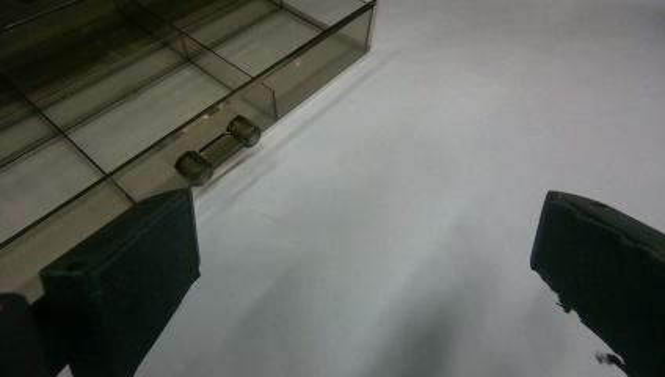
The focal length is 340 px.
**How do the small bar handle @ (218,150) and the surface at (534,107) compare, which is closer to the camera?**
The small bar handle @ (218,150) is the nearer one.

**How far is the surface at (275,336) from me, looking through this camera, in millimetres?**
Its depth is about 113 mm.

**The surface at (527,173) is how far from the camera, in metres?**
It's 0.155 m away.

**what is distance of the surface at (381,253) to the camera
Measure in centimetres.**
13.1 cm or so.

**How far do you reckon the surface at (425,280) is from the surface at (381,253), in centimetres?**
1.9 cm

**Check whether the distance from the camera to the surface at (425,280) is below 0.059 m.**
no

